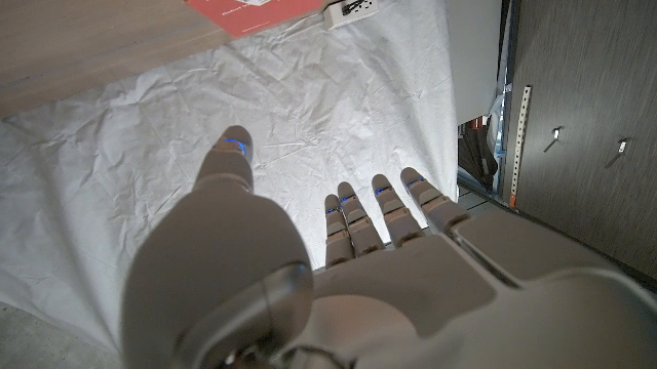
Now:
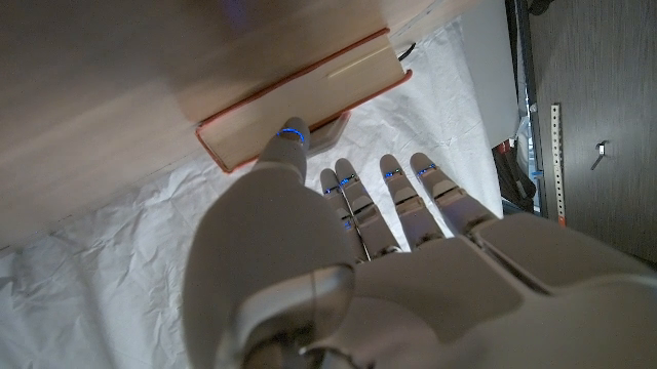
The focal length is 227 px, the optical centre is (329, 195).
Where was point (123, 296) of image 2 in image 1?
[87, 197]
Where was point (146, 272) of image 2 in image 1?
[111, 176]
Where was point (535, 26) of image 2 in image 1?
[525, 1]
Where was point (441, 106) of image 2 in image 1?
[417, 54]
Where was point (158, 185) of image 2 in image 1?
[124, 85]
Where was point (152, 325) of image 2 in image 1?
[117, 231]
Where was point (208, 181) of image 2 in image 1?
[179, 91]
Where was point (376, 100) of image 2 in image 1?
[354, 36]
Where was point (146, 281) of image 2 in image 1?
[111, 185]
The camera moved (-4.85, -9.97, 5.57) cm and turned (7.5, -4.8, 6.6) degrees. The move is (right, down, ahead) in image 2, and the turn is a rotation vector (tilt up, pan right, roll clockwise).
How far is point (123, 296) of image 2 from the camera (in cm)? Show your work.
Same point in image 1: (87, 197)
Lens distortion: small, but non-square pixels can throw off triangulation
Depth by eye ≈ 69.2 cm
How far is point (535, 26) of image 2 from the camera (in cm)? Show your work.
Same point in image 1: (525, 1)
Lens distortion: small, but non-square pixels can throw off triangulation
Depth by eye ≈ 134.9 cm
